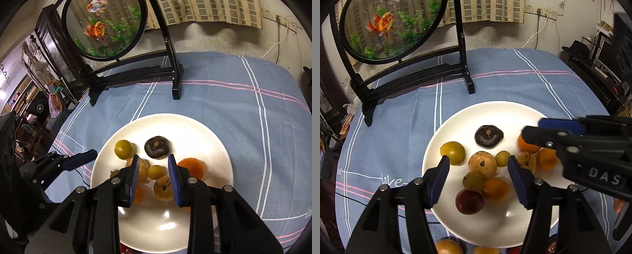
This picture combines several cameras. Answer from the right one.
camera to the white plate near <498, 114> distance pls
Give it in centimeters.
24.4 centimeters
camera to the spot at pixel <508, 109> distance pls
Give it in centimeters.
24.1 centimeters
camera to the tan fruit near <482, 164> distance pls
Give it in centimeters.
17.4 centimeters
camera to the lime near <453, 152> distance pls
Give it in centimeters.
18.2 centimeters
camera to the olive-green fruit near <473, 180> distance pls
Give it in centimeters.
15.1 centimeters
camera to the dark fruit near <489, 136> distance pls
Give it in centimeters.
20.6 centimeters
